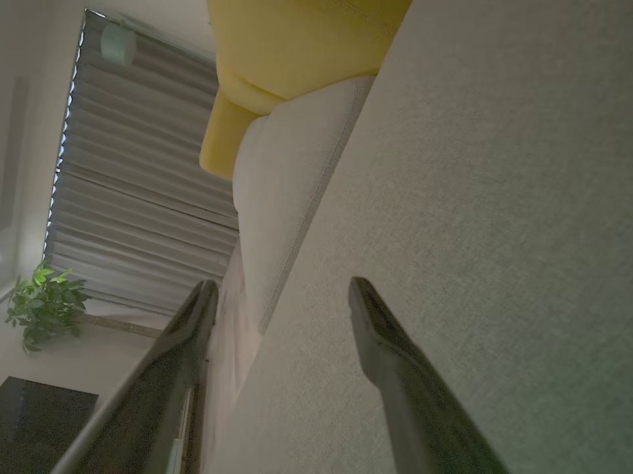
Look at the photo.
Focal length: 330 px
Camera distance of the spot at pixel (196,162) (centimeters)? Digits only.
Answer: 345.0
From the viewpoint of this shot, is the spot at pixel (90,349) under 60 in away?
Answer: no
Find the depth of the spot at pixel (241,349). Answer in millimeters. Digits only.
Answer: 2007
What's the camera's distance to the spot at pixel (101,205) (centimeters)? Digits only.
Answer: 332.4
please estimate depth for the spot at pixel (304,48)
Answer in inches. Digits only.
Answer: 25.8
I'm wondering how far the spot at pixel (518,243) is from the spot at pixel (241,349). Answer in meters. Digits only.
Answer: 2.068
